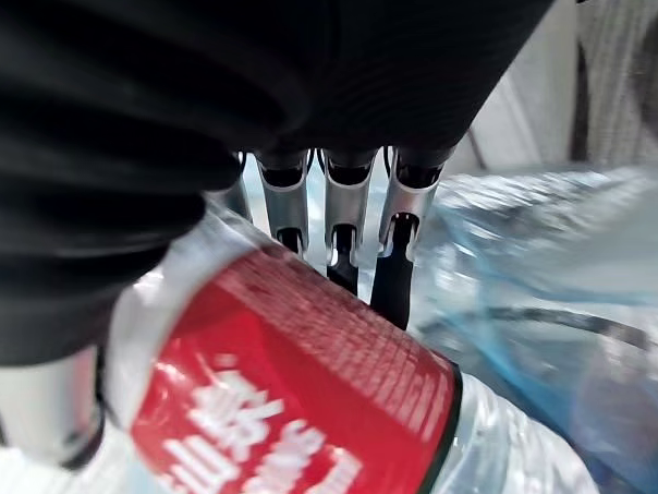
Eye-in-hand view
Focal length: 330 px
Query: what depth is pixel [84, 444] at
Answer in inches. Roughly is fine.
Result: 3 inches
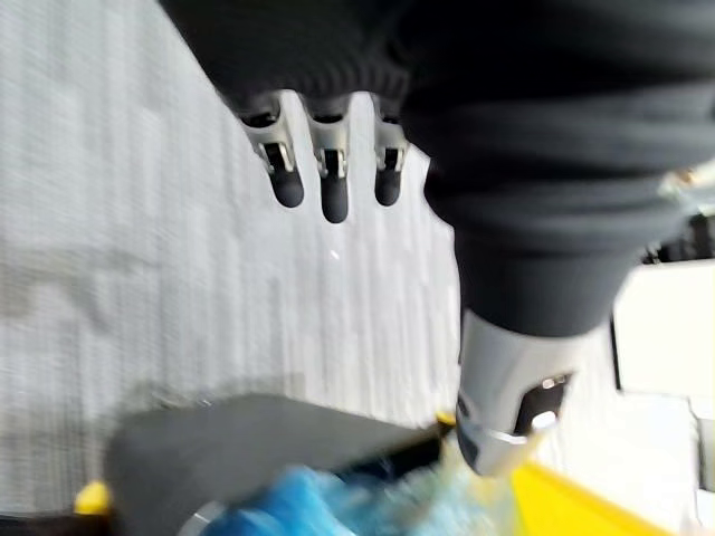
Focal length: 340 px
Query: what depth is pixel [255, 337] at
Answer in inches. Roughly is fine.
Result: 25 inches
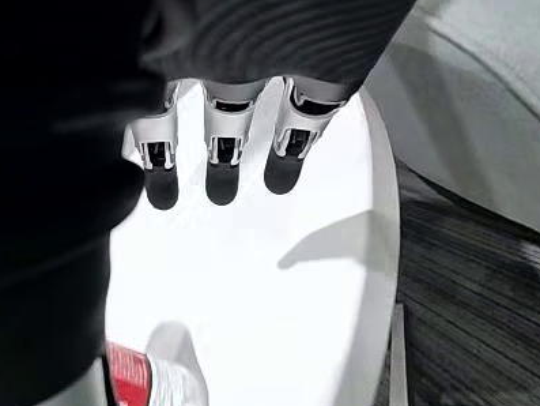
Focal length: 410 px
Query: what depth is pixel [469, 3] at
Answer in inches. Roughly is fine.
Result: 12 inches
